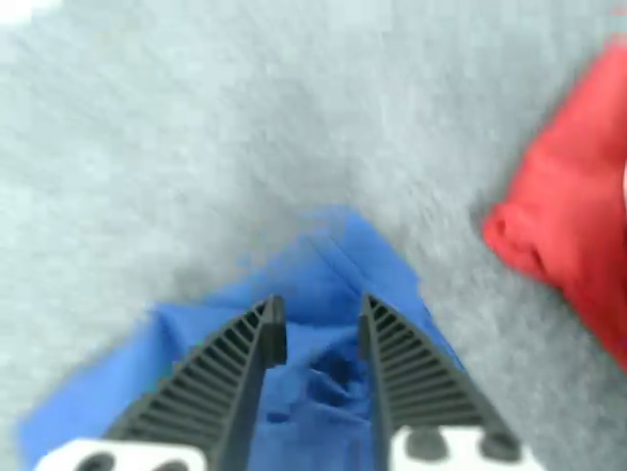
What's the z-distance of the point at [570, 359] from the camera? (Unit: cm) The camera is 21.1 centimeters from the point at [570, 359].
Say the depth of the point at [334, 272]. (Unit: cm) Approximately 22.0 centimeters.
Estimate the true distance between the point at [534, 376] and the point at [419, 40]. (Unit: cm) Around 19.5 centimeters, point to point.
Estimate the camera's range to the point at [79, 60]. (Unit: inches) Around 10.1 inches.
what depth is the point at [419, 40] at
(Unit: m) Roughly 0.266 meters from the viewpoint.
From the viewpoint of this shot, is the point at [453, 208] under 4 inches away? no
